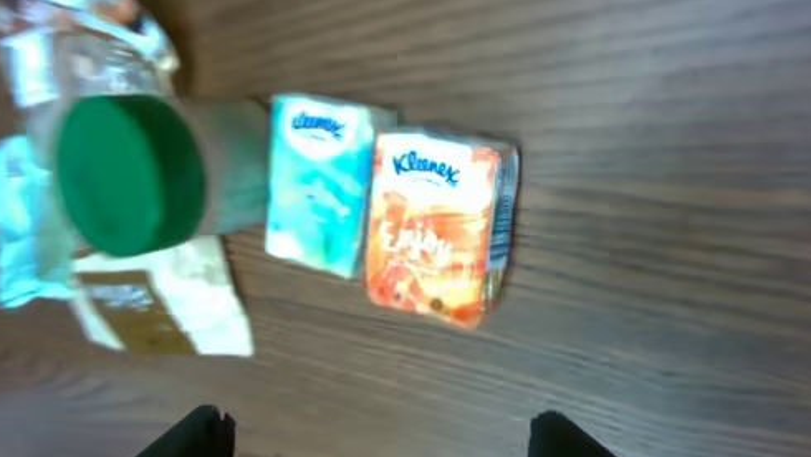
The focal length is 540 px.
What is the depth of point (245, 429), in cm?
33.2
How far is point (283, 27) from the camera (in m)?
0.256
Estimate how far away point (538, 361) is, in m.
0.232
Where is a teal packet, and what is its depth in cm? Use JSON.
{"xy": [325, 128], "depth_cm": 22.5}
